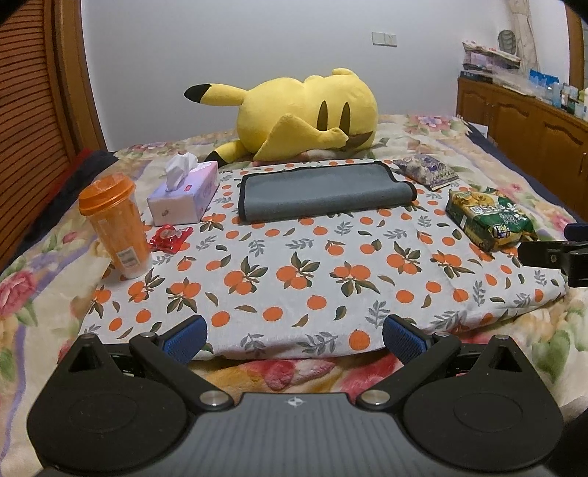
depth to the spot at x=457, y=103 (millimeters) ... 1524
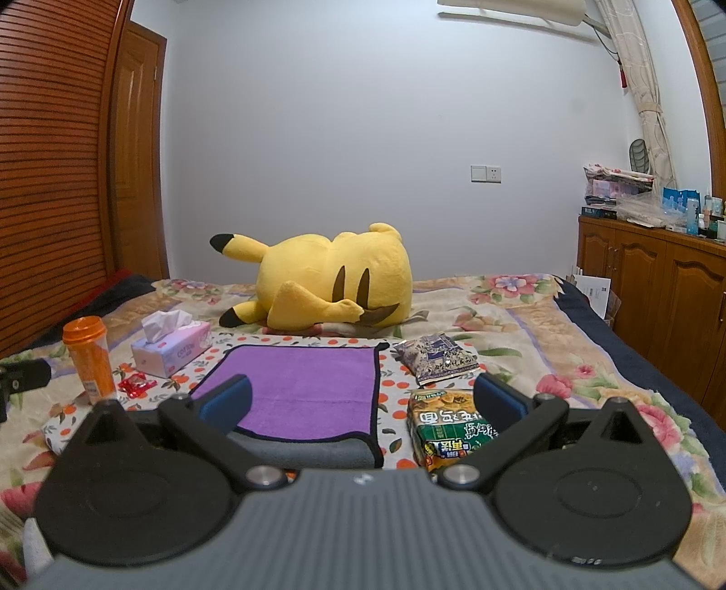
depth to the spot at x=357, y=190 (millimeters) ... 1737
